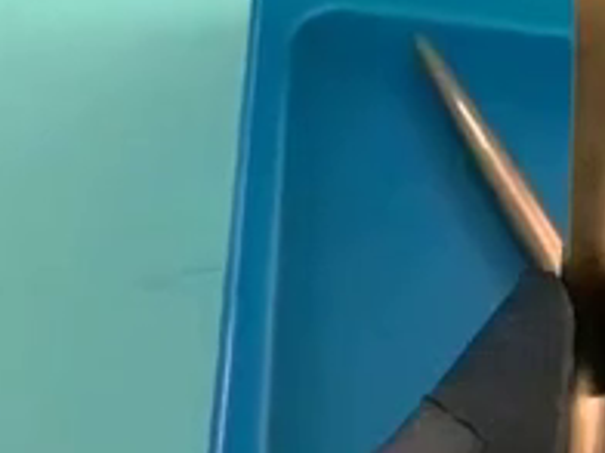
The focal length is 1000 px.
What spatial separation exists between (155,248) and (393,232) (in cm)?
5.2

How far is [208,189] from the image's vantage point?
231mm

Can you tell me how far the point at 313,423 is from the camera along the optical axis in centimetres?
20.8

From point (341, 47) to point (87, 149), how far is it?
2.69 inches

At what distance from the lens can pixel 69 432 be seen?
200mm

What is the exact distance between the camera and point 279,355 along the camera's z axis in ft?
0.706

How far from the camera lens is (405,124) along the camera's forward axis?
0.818ft

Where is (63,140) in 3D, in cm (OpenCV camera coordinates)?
(-5.1, -1.9, 23.5)

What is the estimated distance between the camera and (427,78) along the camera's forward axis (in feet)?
0.843

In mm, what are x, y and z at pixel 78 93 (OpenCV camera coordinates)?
(-49, -31, 242)

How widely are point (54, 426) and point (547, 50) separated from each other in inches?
6.04

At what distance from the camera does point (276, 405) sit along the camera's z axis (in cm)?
21.0

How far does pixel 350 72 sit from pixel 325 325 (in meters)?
0.071

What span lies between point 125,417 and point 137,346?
0.048ft

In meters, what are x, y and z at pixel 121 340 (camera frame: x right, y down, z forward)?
(-0.034, 0.022, 0.210)

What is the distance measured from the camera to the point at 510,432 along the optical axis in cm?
6.9

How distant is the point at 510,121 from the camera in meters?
0.251

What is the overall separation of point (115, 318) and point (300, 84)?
0.076 meters
